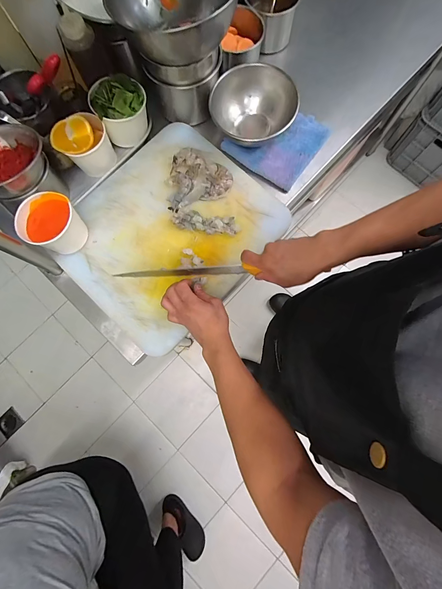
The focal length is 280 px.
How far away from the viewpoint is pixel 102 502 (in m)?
0.947

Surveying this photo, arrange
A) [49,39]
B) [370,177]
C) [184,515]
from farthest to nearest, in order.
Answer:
[370,177]
[184,515]
[49,39]

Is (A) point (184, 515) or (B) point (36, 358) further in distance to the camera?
(B) point (36, 358)

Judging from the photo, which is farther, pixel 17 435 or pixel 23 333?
pixel 23 333

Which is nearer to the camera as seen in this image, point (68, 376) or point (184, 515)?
point (184, 515)

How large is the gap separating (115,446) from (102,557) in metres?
0.470

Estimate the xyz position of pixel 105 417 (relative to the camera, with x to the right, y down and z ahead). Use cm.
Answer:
(-52.0, 55.6, 125.4)

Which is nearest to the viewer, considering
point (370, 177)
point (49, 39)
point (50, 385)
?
point (49, 39)

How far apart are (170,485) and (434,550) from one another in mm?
1311

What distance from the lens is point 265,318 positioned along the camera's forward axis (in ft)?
4.269

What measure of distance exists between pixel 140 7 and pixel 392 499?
71.0 centimetres

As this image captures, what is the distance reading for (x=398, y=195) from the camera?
1.578 metres

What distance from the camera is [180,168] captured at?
1.845 feet

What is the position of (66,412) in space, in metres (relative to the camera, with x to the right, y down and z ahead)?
(-0.695, 0.532, 1.255)

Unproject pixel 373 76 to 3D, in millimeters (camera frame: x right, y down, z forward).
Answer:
(580, -827, 1057)

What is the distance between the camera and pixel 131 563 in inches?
34.60

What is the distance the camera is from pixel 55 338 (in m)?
1.341

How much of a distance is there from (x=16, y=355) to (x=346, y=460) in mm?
1548

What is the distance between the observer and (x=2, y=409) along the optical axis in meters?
1.269

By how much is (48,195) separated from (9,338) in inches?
46.00

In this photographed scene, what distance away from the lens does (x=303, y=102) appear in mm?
1172

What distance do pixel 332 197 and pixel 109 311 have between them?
1338 mm

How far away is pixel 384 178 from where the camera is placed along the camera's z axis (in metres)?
1.555
